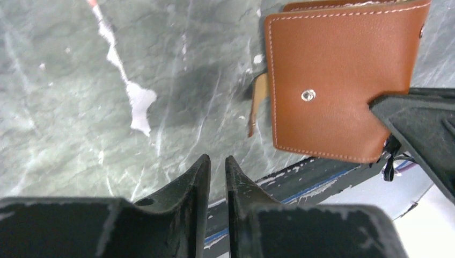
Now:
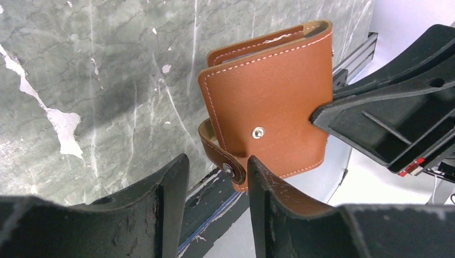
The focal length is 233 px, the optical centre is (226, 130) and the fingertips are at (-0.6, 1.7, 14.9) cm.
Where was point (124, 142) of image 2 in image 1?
[192, 128]
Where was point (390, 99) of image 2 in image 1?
out of view
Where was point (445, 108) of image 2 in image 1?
out of view
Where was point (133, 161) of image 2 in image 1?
[196, 148]
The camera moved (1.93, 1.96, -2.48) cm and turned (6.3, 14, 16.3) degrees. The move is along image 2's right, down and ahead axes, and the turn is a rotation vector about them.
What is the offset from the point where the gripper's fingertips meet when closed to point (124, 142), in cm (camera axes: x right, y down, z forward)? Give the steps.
Same point in image 1: (192, 128)
Lens distortion: small
With the camera's turn undone = (192, 128) rotated by (-6.3, -14, -16.3) degrees = (135, 173)
Disparity in y = 173 - 142 = 31 px
Pixels from centre = 173 - 130 = 43 px
Depth = (focal length × move down - pixels from centre × move ahead) / disparity = (233 × 1.96 - 43 × (-2.48)) / 31 = (456.68 - (-106.64)) / 31 = 563.32 / 31 = 18.2 cm
Right of the camera = (x - centre x) × depth / focal length = (124 - 226) × 18.2 / 233 = -8.0 cm
Down from the camera = (y - centre y) × depth / focal length = (142 - 130) × 18.2 / 233 = 0.9 cm
Offset = (right, down, depth) - fingertips = (-8.0, 0.9, 18.2) - (-0.6, 1.7, 14.9) = (-7.4, -0.8, 3.3) cm
Is that point where the fingertips would close? no
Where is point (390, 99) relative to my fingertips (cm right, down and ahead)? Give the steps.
Same point in image 1: out of view, so can't triangulate
Depth by eye ≈ 15.6 cm
Right of the camera ≈ 11.2 cm
Down from the camera ≈ -2.1 cm
Offset = (right, down, depth) - fingertips = (11.2, -2.1, 15.6) - (-0.6, 1.7, 14.9) = (11.8, -3.8, 0.7) cm
Is that point where the fingertips would close? no
